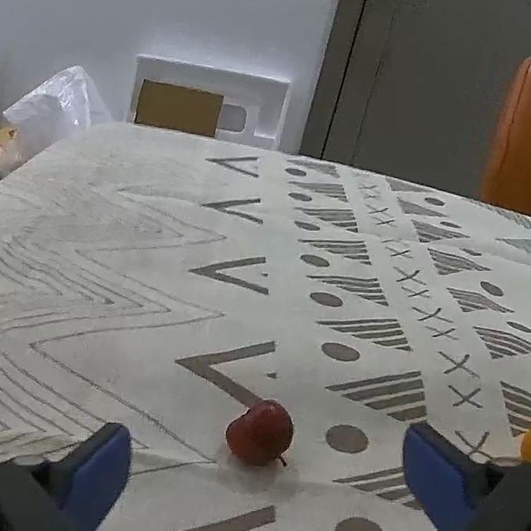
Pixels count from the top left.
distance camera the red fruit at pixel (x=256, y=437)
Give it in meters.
I'd estimate 0.20 m.

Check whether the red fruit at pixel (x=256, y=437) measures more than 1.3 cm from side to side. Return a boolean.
true

